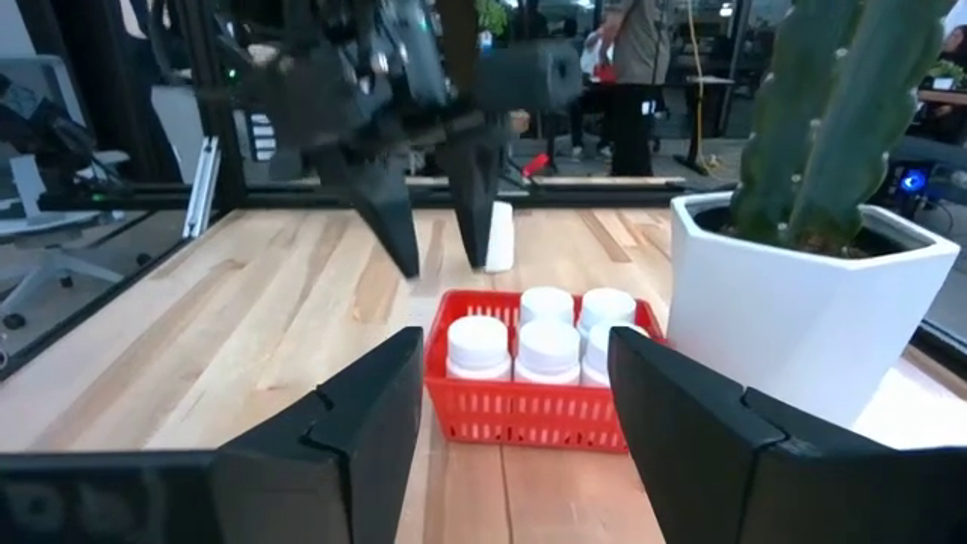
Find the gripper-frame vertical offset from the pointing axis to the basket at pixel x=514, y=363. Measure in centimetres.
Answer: 9.9 centimetres down
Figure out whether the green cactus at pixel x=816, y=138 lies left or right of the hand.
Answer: right
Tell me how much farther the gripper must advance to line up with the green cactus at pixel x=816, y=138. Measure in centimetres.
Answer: 15.2 centimetres
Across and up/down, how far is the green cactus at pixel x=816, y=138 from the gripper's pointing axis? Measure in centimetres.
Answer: 15.3 centimetres to the right, 3.3 centimetres up
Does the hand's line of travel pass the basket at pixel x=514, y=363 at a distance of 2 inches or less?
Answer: no
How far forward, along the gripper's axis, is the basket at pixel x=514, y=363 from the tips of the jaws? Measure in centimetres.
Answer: 16.0 centimetres
